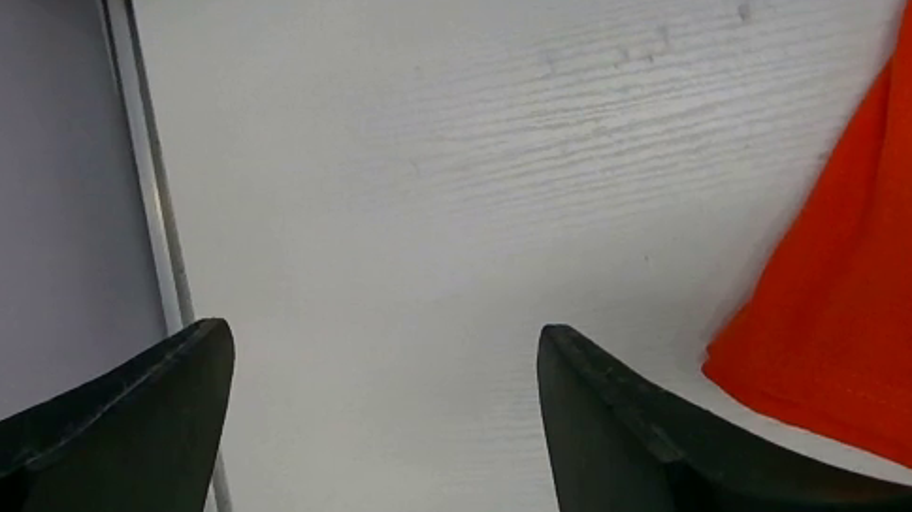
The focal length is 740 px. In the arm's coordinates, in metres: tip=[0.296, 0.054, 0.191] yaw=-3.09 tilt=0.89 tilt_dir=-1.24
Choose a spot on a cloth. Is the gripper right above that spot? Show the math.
Cloth: pixel (877, 334)
Spot straight below the gripper: (530, 276)
Error right in the picture ≈ 0.130 m
Error up in the picture ≈ -0.018 m
Picture right, in the arm's axes = (cos(yaw), sin(yaw)) = (cos(-3.09), sin(-3.09)) = (-0.999, -0.052)
Picture up, in the arm's axes = (-sin(yaw), cos(yaw)) = (0.052, -0.999)
Move = error right · picture right + error up · picture up = 0.130 · (-0.999, -0.052) + (-0.018) · (0.052, -0.999) = (-0.131, 0.011) m
Target = tip + move = (0.296, 0.054) + (-0.131, 0.011) = (0.165, 0.065) m
Length of the move = √((-0.131)² + 0.011²) = 0.131 m
Lined up (within 0.02 m)? 0.131 ≥ 0.02, so no
